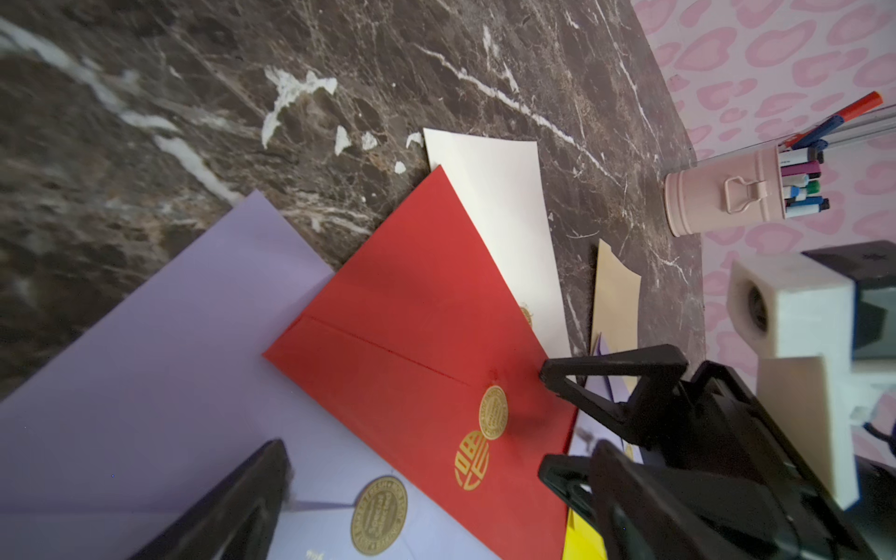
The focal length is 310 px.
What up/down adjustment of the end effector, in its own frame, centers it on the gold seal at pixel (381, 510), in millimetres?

down 48 mm

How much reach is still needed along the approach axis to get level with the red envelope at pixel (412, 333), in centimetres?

approx. 5.4 cm

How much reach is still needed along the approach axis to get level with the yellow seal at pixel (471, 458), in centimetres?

approx. 4.2 cm

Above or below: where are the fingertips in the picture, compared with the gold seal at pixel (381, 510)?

above

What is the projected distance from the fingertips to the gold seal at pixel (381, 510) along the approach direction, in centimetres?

approx. 1.2 cm

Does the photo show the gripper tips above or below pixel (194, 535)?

above

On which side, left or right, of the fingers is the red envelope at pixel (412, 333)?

left

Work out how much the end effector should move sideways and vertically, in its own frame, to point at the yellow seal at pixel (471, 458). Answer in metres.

right 0.017 m, then down 0.061 m

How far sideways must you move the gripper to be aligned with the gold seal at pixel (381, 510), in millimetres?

left 23 mm

